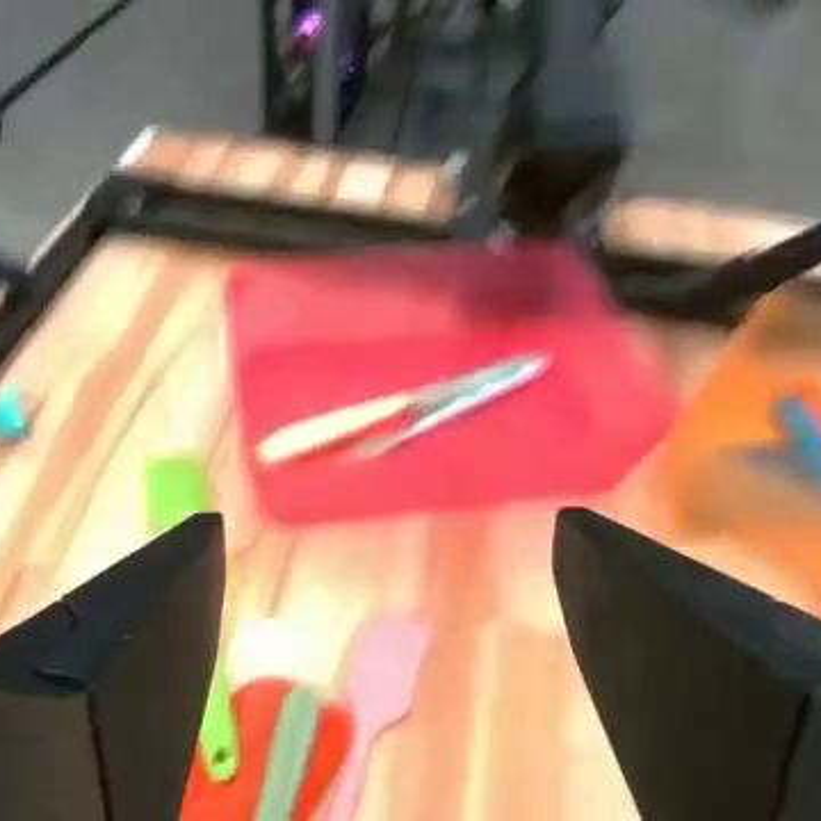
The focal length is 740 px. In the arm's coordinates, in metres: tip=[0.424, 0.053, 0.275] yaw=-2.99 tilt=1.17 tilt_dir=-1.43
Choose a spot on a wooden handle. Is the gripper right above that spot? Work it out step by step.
Wooden handle: pixel (311, 434)
Spot straight below the gripper: below the image
Error right in the image: about -0.021 m
Error up in the image: about 0.280 m
Image right, in the arm's axes = (cos(yaw), sin(yaw)) = (cos(-2.99), sin(-2.99)) = (-0.989, -0.151)
Image up, in the arm's axes = (-sin(yaw), cos(yaw)) = (0.151, -0.989)
Move = error right * image right + error up * image up = -0.021 * (-0.989, -0.151) + 0.280 * (0.151, -0.989) = (0.063, -0.274) m
Target = tip + move = (0.424, 0.053) + (0.063, -0.274) = (0.487, -0.221) m
Distance to move = sqrt(0.063^2 + (-0.274)^2) = 0.281 m
Lined up (within 0.02 m)? 0.281 >= 0.02, so no
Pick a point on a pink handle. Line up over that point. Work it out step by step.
Pink handle: pixel (356, 767)
Spot straight below the gripper: below the image
Error right in the image: about 0.005 m
Error up in the image: about 0.076 m
Image right, in the arm's axes = (cos(yaw), sin(yaw)) = (cos(-2.99), sin(-2.99)) = (-0.989, -0.151)
Image up, in the arm's axes = (-sin(yaw), cos(yaw)) = (0.151, -0.989)
Move = error right * image right + error up * image up = 0.005 * (-0.989, -0.151) + 0.076 * (0.151, -0.989) = (0.007, -0.076) m
Target = tip + move = (0.424, 0.053) + (0.007, -0.076) = (0.431, -0.023) m
Distance to move = sqrt(0.007^2 + (-0.076)^2) = 0.076 m
Already lined up (within 0.02 m)? 0.076 >= 0.02, so no
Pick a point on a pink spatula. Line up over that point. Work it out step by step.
Pink spatula: pixel (391, 639)
Spot straight below the gripper: below the image
Error right in the image: about 0.025 m
Error up in the image: about 0.144 m
Image right, in the arm's axes = (cos(yaw), sin(yaw)) = (cos(-2.99), sin(-2.99)) = (-0.989, -0.151)
Image up, in the arm's axes = (-sin(yaw), cos(yaw)) = (0.151, -0.989)
Move = error right * image right + error up * image up = 0.025 * (-0.989, -0.151) + 0.144 * (0.151, -0.989) = (-0.003, -0.146) m
Target = tip + move = (0.424, 0.053) + (-0.003, -0.146) = (0.421, -0.093) m
Distance to move = sqrt((-0.003)^2 + (-0.146)^2) = 0.146 m
Already lined up (within 0.02 m)? 0.146 >= 0.02, so no
